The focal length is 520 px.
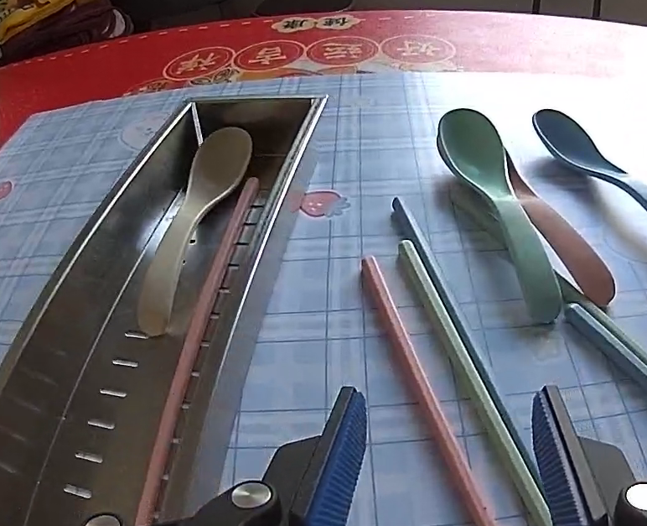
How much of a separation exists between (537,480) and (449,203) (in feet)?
0.539

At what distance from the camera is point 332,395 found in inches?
7.77

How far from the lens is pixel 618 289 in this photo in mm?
218

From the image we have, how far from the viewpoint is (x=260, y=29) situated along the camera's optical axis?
21.33 inches

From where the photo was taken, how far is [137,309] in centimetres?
24.2

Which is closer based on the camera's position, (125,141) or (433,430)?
(433,430)

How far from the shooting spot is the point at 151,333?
0.747 ft

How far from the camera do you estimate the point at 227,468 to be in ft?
0.586

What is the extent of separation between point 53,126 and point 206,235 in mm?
262

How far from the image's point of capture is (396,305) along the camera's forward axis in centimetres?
22.8

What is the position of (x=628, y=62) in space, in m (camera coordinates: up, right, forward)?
(0.212, 0.302, 0.434)

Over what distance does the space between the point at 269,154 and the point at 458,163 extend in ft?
0.401

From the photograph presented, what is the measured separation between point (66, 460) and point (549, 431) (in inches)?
7.31

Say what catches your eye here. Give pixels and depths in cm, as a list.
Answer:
- loose pink chopstick [476, 497]: 15.5 cm
- green spoon [501, 202]: 24.0 cm
- long steel tray [56, 413]: 19.7 cm
- beige spoon [191, 219]: 26.2 cm
- dark blue spoon [618, 179]: 25.5 cm
- pink spoon [575, 244]: 21.9 cm

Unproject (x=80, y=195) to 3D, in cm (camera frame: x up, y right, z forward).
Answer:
(4.5, -17.0, 32.6)

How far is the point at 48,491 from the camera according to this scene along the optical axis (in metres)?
0.175

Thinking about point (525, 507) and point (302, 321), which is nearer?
point (525, 507)

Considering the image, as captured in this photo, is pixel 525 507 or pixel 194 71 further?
pixel 194 71
